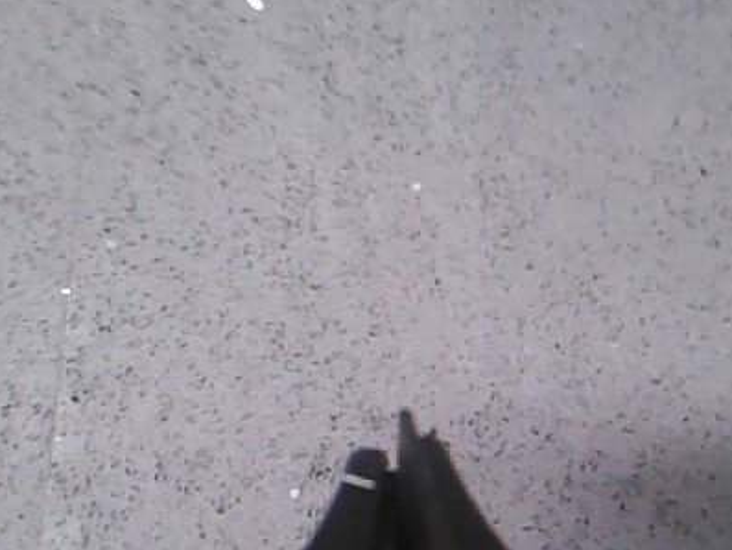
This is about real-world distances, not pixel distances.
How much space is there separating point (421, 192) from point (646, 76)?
3.60 inches

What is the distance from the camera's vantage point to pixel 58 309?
1.004 ft

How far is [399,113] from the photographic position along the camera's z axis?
326 millimetres

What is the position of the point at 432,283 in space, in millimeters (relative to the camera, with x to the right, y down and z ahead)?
(22, 3, 296)

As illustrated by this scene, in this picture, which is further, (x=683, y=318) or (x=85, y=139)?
(x=85, y=139)

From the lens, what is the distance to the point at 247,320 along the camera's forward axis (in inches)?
11.69

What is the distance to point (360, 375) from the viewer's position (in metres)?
0.285

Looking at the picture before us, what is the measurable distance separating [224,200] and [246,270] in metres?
0.029

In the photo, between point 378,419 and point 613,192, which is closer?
point 378,419

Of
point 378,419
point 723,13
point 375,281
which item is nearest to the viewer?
point 378,419

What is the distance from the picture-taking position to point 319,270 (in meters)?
0.302

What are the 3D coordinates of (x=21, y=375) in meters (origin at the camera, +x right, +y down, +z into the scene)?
(-0.111, 0.032, 0.297)

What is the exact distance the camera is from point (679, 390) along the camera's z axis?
271 millimetres

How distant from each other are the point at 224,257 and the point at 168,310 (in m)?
0.026

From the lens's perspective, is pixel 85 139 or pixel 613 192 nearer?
pixel 613 192

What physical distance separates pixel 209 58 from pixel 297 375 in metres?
0.134

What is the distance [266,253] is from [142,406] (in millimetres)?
64

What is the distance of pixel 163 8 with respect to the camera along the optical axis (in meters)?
0.360

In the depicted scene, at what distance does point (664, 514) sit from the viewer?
0.841 feet

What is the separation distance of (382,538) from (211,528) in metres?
0.191

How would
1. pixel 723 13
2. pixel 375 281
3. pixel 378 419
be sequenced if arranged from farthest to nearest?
pixel 723 13 → pixel 375 281 → pixel 378 419

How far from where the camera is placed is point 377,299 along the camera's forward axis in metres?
0.295

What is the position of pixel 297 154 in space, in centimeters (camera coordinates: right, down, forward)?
(-2.4, -4.3, 32.3)
